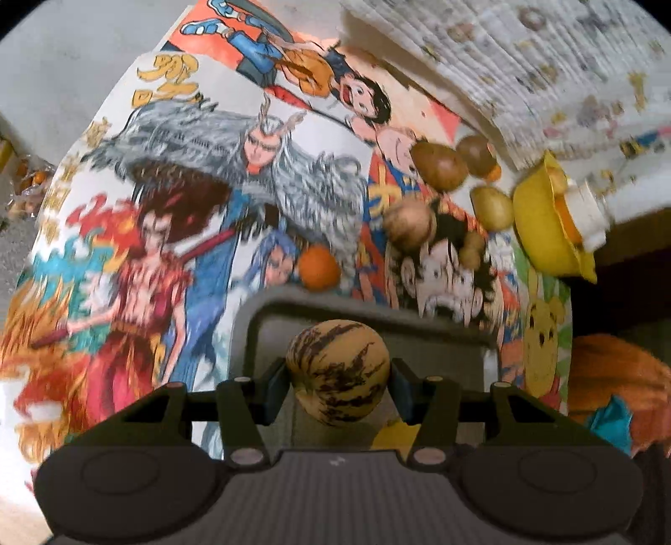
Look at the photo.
The straight-line distance between the surface at 175,214 and the surface at 144,358 is 0.097 m.
The straight-line distance between the surface at 411,383 and the surface at 468,205 is 0.347 m.
The straight-line distance between the surface at 433,261 and the surface at 113,151 is 0.312 m.
The z-distance from the camera to the surface at 175,214 is 0.182 m.
